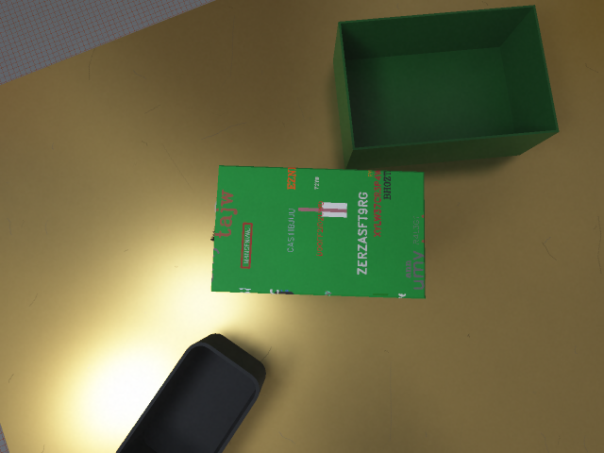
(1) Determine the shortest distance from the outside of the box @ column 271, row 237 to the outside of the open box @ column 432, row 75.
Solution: around 6 centimeters
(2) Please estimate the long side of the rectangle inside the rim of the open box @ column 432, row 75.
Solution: around 18 centimeters
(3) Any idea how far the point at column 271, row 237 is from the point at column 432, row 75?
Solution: around 31 centimeters
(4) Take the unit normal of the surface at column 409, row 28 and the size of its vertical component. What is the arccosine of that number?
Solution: around 90°
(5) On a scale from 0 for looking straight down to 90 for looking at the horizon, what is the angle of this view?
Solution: around 8°
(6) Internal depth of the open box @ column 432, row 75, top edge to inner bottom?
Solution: around 6 centimeters
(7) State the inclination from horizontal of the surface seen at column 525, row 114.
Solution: around 90°
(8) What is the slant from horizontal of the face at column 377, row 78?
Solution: around 0°
